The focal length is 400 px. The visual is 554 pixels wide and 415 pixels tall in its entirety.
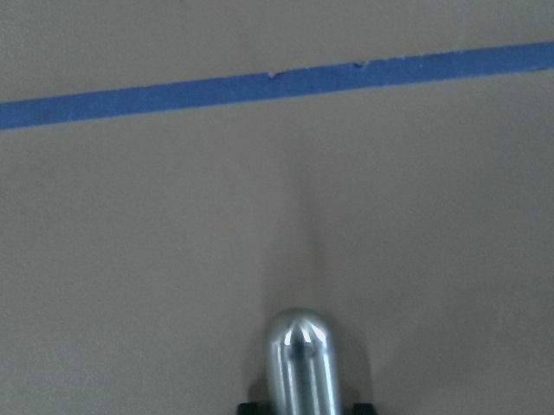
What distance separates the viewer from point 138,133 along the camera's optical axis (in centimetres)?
15.1

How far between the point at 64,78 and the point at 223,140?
64mm

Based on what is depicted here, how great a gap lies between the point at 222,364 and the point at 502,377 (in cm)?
10.8

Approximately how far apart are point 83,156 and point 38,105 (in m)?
0.03

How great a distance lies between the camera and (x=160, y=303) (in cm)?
15.5

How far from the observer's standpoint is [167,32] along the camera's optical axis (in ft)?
0.49

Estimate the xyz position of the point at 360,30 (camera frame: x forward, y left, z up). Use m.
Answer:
(0.148, -0.030, 0.066)

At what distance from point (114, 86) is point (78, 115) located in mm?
18

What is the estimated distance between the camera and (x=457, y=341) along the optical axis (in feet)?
0.51

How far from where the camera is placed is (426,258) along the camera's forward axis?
15.2 cm

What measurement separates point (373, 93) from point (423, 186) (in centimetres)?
3.9

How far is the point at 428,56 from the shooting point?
0.15 metres

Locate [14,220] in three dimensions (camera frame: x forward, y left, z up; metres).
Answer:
(0.154, 0.101, -0.004)

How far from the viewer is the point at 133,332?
0.511 feet

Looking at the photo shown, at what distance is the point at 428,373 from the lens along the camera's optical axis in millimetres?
154

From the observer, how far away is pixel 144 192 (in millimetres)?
152

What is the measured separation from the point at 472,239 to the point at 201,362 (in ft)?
0.37

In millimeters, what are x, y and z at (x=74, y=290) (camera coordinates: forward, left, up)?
(155, 78, -31)
